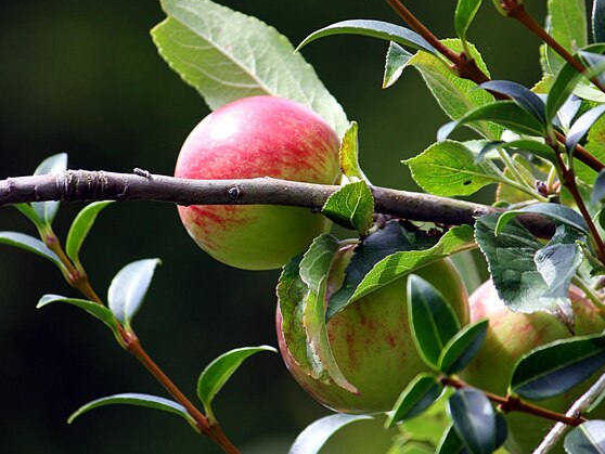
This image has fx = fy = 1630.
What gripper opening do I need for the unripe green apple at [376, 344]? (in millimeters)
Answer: roughly 65 millimeters
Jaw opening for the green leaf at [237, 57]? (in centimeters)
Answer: I'd estimate 4 centimeters.
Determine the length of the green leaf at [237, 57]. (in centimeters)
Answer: Best guess, 8 centimeters.
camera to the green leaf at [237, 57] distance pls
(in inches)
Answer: Depth: 26 inches.
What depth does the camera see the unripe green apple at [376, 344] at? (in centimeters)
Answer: Around 56 centimeters.
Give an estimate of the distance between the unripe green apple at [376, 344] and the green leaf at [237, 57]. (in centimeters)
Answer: That's roughly 15 centimeters.
